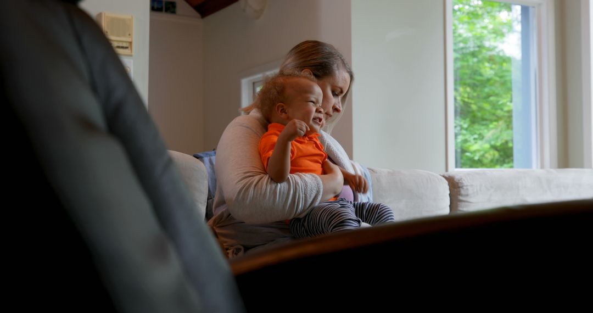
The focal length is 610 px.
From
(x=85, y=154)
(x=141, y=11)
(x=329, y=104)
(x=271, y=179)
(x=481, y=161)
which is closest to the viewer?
(x=85, y=154)

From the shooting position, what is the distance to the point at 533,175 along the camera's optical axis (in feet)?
9.32

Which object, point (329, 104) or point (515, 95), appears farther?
point (515, 95)

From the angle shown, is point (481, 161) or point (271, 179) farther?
point (481, 161)

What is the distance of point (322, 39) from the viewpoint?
5.23m

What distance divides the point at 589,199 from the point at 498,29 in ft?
17.5

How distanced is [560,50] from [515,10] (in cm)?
53

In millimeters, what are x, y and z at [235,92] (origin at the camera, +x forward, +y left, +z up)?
(7016, 701, 739)

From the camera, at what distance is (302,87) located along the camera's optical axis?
161 centimetres

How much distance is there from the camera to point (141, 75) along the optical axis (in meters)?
4.39

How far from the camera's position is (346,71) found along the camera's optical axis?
1.82 metres

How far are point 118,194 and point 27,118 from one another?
0.18 ft

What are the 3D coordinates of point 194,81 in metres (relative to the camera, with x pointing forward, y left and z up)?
(8.06, 1.36, 1.00)

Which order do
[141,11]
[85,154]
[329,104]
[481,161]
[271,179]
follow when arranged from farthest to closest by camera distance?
[481,161] → [141,11] → [329,104] → [271,179] → [85,154]

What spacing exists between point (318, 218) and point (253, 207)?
15 centimetres

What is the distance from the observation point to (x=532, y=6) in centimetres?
550

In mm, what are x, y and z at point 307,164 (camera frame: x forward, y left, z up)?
(1643, -29, -22)

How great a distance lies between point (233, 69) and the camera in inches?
280

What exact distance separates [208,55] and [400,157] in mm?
3809

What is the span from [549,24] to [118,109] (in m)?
5.72

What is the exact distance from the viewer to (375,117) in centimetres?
489

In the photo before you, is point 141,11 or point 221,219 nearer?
point 221,219

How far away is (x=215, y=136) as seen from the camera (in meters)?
7.64
